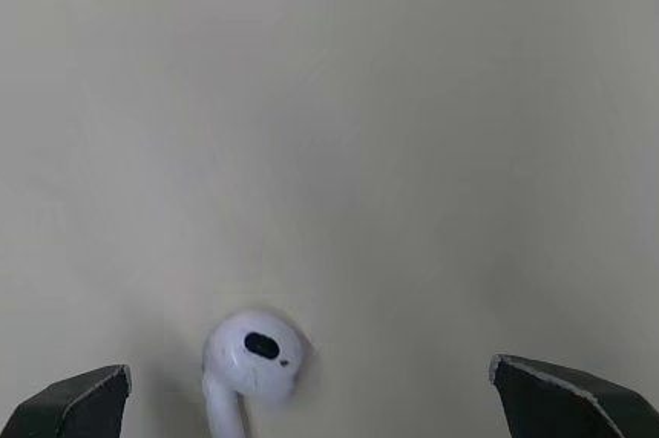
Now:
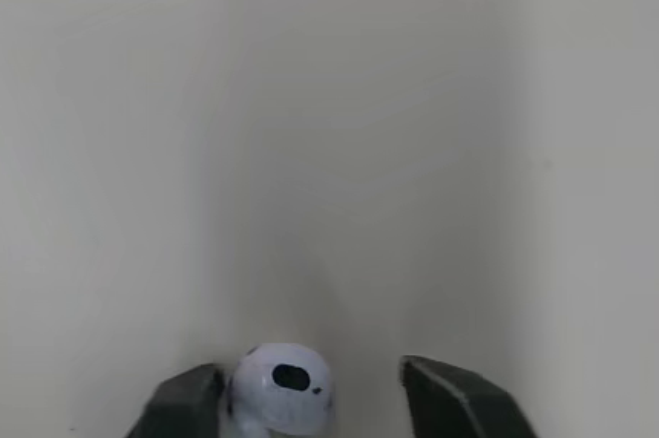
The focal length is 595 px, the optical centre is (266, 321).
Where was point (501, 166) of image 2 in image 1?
[349, 190]
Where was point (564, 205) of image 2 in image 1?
[424, 199]
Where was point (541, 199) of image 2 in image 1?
[399, 203]
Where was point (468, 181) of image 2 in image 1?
[325, 215]
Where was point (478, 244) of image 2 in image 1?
[359, 263]
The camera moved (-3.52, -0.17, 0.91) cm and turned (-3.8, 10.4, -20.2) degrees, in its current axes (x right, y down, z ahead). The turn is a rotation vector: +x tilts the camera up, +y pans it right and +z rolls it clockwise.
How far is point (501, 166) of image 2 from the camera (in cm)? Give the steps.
Match in image 1: (349, 190)
Lens distortion: small
Corrected for the turn = (349, 190) rotated by (3.8, -10.4, 20.2) degrees = (290, 169)
Shift in x = 290 - 501 = -211 px
Pixels from centre = 290 - 266 = 24 px
Depth = (focal length × move right - pixels from centre × move ahead) / shift = (595 × (-3.52) - 24 × 0.91) / (-211) = (-2094.4 - 21.84) / (-211) = -2116.24 / (-211) = 10.0 cm
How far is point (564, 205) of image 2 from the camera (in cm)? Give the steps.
Match in image 1: (424, 199)
Lens distortion: small
Corrected for the turn = (424, 199) rotated by (3.8, -10.4, 20.2) degrees = (354, 206)
Shift in x = 354 - 564 = -210 px
Pixels from centre = 354 - 266 = 88 px
Depth = (focal length × move right - pixels from centre × move ahead) / shift = (595 × (-3.52) - 88 × 0.91) / (-210) = (-2094.4 - 80.08) / (-210) = -2174.48 / (-210) = 10.4 cm
